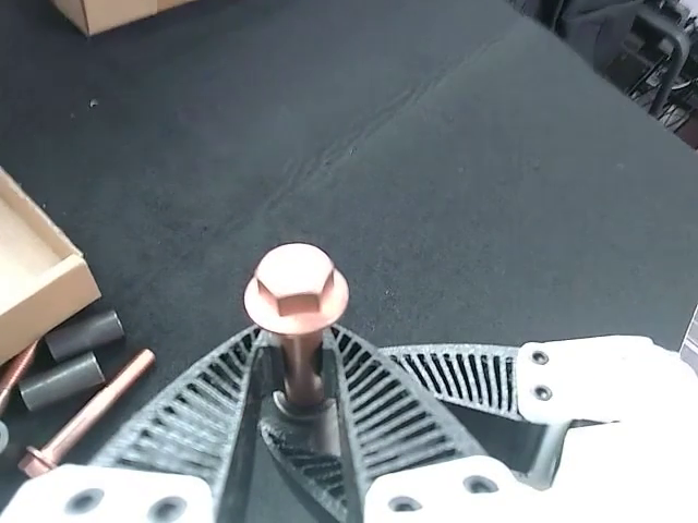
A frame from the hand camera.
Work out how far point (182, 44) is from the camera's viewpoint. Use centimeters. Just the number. 43.9
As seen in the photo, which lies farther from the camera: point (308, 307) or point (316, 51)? point (316, 51)
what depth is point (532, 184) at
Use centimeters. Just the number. 41.9
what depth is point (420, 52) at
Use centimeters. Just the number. 49.8
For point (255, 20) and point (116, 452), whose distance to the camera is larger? point (255, 20)
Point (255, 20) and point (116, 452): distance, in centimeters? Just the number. 47.8
